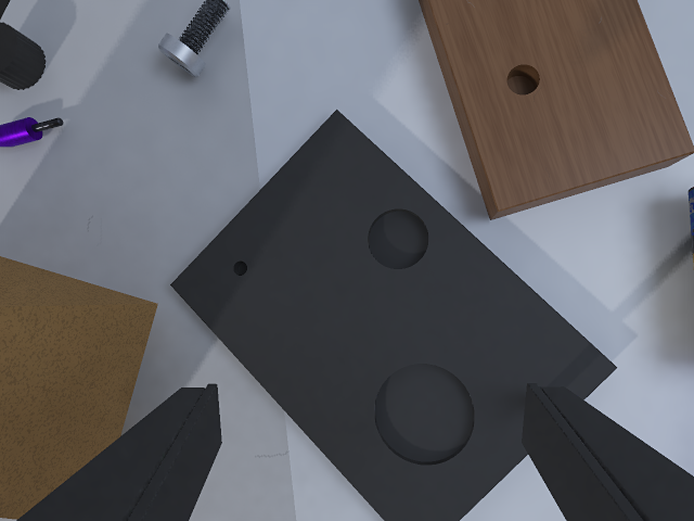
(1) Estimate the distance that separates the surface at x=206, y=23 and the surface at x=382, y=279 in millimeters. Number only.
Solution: 128
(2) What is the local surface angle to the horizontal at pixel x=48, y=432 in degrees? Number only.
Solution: 90
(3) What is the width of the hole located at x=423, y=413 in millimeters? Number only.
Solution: 36
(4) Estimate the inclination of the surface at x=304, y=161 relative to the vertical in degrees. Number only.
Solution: 90
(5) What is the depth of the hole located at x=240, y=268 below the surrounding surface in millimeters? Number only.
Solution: 5
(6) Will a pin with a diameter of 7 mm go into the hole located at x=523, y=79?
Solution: Yes.
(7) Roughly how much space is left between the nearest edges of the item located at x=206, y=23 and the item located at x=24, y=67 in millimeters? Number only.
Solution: 64
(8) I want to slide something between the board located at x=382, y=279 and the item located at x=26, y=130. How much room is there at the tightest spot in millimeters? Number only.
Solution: 90
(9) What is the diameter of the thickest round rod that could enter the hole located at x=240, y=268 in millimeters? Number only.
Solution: 6
